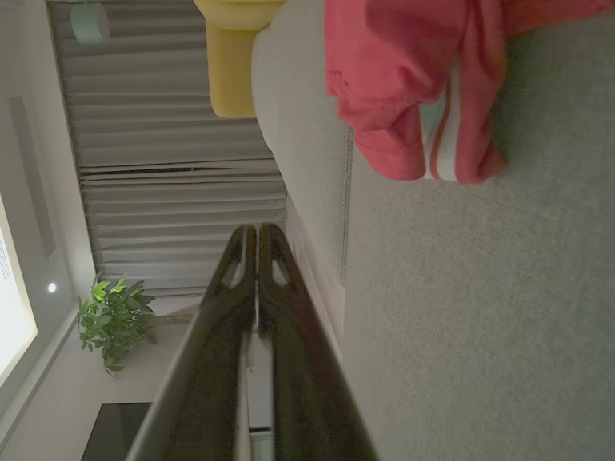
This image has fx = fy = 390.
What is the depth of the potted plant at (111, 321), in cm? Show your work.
Real size ≈ 73.4 cm
Edges: (82, 344), (145, 295)
Size in pixels = sqrt((145 - 82)^2 + (344 - 295)^2) = 80 px
Distance from the camera = focal length * real size / size in pixels = 390 * 73.4 / 80 = 357.8 cm
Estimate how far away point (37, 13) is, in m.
3.312
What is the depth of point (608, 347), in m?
0.121
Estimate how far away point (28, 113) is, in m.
3.501
